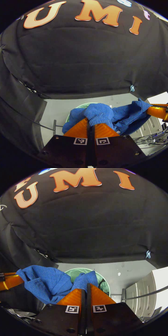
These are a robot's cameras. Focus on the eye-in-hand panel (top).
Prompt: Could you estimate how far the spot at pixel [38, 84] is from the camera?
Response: 74.1 cm.

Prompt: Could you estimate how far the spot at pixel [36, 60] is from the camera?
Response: 51.4 cm.

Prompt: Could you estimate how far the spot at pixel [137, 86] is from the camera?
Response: 105.2 cm.

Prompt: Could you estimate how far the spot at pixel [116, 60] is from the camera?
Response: 67.1 cm.

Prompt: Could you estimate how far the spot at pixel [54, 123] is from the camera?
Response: 75.8 cm.

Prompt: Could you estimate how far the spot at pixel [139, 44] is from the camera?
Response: 52.7 cm.

